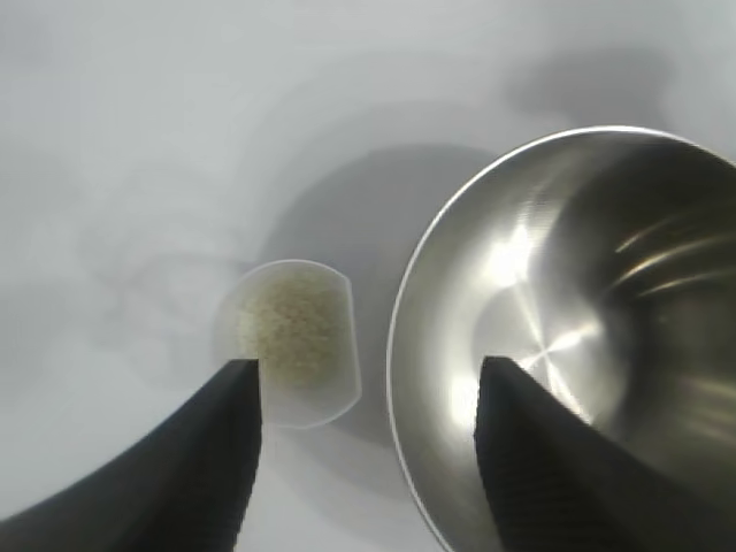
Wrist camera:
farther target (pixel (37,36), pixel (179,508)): pixel (37,36)
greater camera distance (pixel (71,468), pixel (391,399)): pixel (71,468)
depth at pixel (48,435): 0.30 meters
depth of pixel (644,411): 0.33 meters
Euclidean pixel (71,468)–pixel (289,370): 0.12 meters
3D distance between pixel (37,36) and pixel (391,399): 0.27 meters
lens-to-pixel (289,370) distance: 0.31 meters
